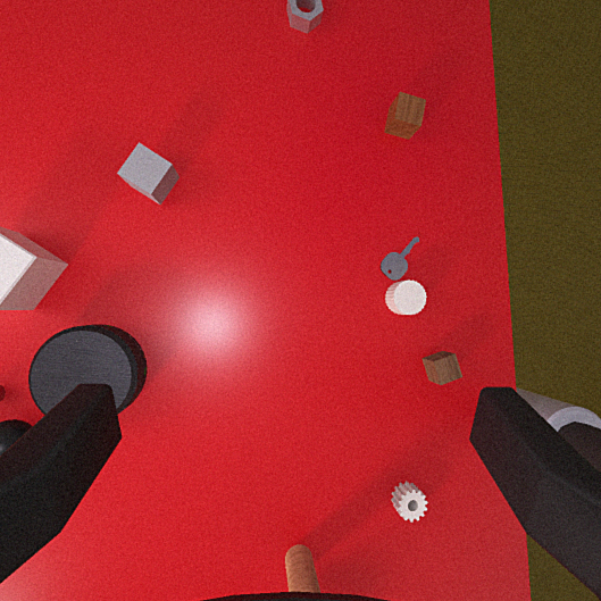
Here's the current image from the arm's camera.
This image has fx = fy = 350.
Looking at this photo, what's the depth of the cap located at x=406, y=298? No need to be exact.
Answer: about 35 cm
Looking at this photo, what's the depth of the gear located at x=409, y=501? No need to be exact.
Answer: about 35 cm
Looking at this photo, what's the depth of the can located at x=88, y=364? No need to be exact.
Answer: about 30 cm
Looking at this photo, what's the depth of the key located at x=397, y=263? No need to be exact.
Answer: about 37 cm
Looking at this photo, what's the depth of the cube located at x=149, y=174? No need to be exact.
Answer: about 31 cm
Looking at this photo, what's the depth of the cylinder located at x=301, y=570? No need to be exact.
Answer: about 32 cm
